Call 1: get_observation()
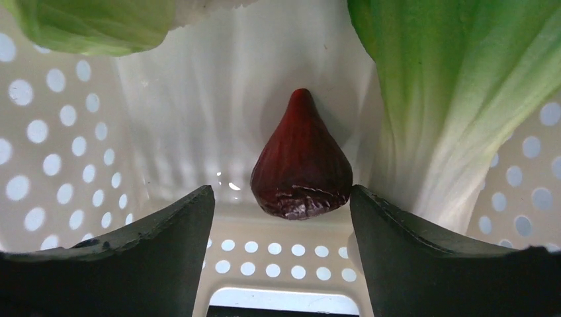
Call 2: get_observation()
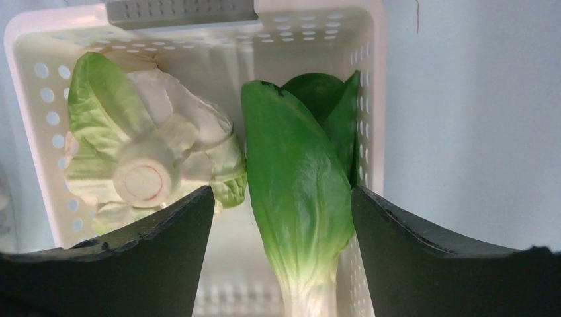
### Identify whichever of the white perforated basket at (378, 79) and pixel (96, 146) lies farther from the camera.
Pixel (96, 146)

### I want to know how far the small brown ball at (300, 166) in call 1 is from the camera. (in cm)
12.6 centimeters

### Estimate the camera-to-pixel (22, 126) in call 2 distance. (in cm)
26.2 centimeters

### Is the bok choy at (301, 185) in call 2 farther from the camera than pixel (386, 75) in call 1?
Yes

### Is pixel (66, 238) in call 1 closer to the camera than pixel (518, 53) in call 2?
Yes

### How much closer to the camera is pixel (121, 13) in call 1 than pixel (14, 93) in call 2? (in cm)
18.6 centimeters

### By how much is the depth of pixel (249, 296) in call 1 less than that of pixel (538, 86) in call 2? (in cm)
6.2 centimeters

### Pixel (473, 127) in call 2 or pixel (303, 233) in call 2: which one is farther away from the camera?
Pixel (473, 127) in call 2

